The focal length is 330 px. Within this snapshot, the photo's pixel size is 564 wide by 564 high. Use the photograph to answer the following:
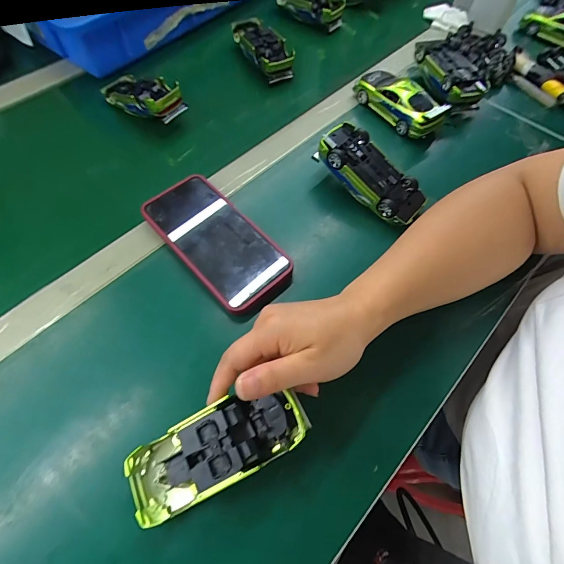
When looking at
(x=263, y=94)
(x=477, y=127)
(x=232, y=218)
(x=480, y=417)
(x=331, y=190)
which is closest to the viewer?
(x=480, y=417)

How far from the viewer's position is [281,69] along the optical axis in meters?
0.454

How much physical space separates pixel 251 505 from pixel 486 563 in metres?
0.156

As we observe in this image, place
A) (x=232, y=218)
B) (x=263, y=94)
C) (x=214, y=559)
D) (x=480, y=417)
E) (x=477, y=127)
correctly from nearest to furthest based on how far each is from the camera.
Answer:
(x=214, y=559)
(x=480, y=417)
(x=232, y=218)
(x=477, y=127)
(x=263, y=94)

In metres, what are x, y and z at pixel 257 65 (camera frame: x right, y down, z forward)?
(-0.034, -0.308, 0.471)

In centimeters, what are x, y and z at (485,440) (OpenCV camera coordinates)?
(15.9, 12.4, 25.9)

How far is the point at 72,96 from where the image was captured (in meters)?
0.535

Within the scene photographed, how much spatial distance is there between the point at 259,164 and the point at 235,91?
0.197m

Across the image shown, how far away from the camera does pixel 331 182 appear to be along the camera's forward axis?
0.390 metres

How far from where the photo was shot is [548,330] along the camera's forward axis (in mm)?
250

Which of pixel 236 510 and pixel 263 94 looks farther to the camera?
pixel 263 94

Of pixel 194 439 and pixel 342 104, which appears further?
pixel 342 104

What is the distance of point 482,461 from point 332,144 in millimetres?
317

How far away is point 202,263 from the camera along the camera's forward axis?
32.6 centimetres

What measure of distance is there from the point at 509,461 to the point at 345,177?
284 millimetres

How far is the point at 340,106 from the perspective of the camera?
46.1 centimetres

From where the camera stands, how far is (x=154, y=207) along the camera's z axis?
0.348 metres

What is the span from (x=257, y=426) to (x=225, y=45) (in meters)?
0.496

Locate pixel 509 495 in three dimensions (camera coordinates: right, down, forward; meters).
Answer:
(0.146, 0.138, 0.213)

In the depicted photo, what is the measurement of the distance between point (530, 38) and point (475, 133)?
0.248 metres

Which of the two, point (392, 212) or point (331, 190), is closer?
point (392, 212)

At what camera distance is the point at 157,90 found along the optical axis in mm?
419

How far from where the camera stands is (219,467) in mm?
232
